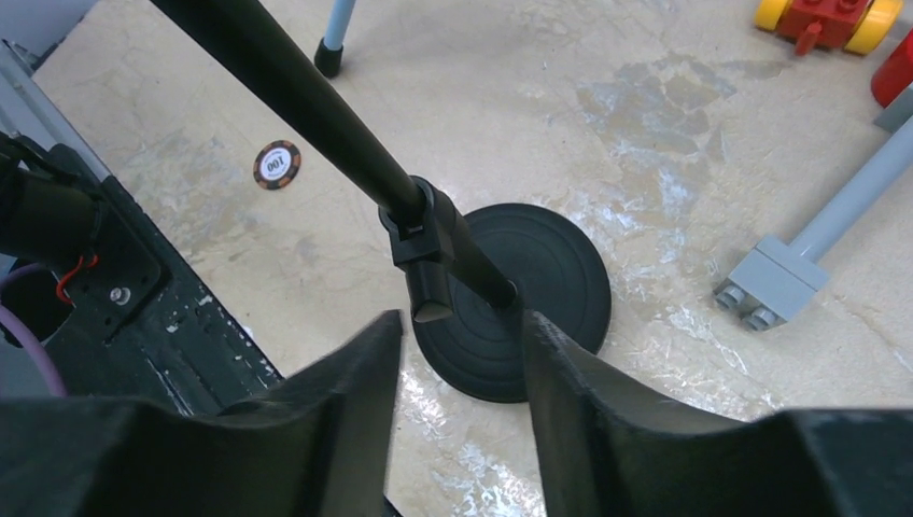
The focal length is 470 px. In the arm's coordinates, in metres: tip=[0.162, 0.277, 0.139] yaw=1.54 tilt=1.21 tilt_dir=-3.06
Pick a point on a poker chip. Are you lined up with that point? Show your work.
Poker chip: pixel (277, 164)
Spot straight below the gripper: (526, 391)
Gap right in the picture ≈ -0.175 m
Gap up in the picture ≈ 0.169 m
Picture right, in the arm's axes = (cos(yaw), sin(yaw)) = (cos(1.54), sin(1.54)) = (0.031, 1.000)
Picture up, in the arm's axes = (-sin(yaw), cos(yaw)) = (-1.000, 0.031)
Move = gap right × picture right + gap up × picture up = -0.175 × (0.031, 1.000) + 0.169 × (-1.000, 0.031) = (-0.174, -0.170) m
Target = tip + move = (0.162, 0.277) + (-0.174, -0.170) = (-0.012, 0.107) m
Length of the move = √((-0.174)² + (-0.170)²) = 0.243 m
Lined up (within 0.02 m)? 0.243 ≥ 0.02, so no
